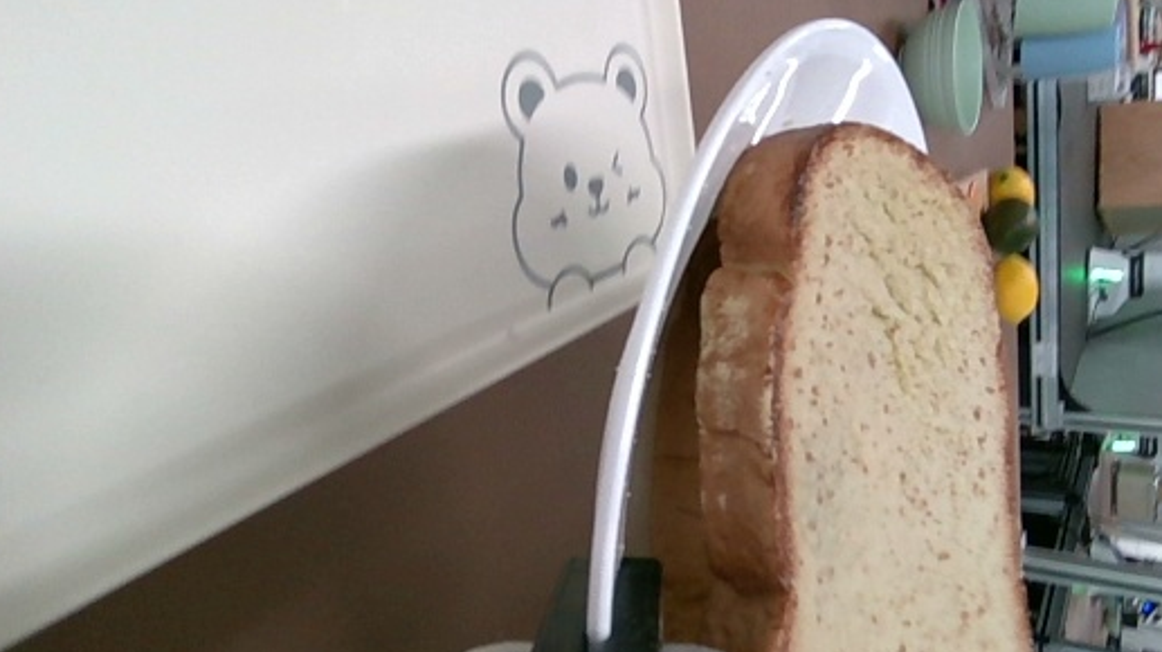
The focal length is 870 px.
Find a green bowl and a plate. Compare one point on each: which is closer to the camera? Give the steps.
Green bowl: pixel (940, 57), depth ≈ 76.1 cm
Plate: pixel (825, 73), depth ≈ 20.1 cm
Comparison: 20.1 < 76.1
Closer to the camera: plate
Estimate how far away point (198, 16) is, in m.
0.22
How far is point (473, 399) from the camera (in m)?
0.31
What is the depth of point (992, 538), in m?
0.21
